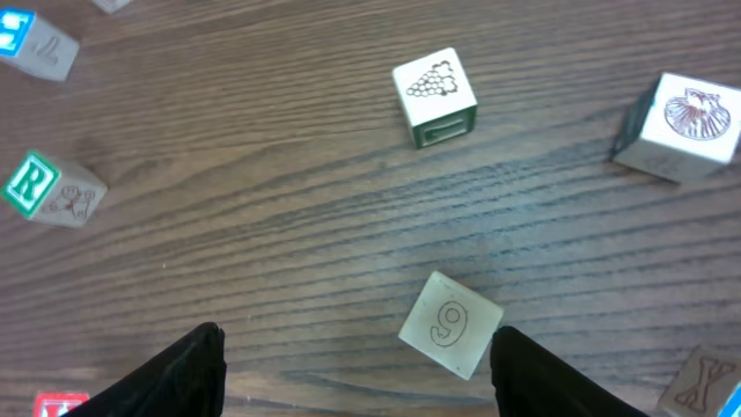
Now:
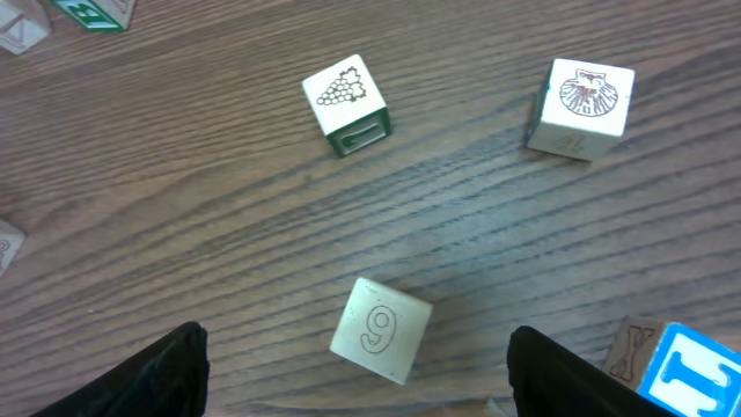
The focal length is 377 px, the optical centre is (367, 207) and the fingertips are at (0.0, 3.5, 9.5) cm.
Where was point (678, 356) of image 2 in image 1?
out of view
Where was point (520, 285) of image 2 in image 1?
[588, 299]
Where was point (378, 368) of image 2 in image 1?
[444, 361]
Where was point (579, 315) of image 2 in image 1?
[647, 337]
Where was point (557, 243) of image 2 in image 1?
[632, 262]
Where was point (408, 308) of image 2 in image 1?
[479, 308]
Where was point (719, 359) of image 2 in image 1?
out of view
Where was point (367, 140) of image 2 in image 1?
[447, 135]
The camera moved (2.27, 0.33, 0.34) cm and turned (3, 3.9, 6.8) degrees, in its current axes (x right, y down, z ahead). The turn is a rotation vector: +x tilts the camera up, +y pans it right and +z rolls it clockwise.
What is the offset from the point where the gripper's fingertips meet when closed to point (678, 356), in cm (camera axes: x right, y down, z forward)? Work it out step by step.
Match in image 1: out of view, so can't triangulate
Depth by eye: about 12.0 cm
Right of the camera = (x - centre x) * depth / focal length = (678 - 367) * 12.0 / 377 = 9.9 cm
Down from the camera = (y - centre y) * depth / focal length = (356 - 207) * 12.0 / 377 = 4.7 cm
From the fingertips = (right, down, depth) - fingertips = (9.9, 4.7, 12.0) - (0.0, 3.5, 9.5) = (9.9, 1.2, 2.5) cm
Is that point where the fingertips would close? no
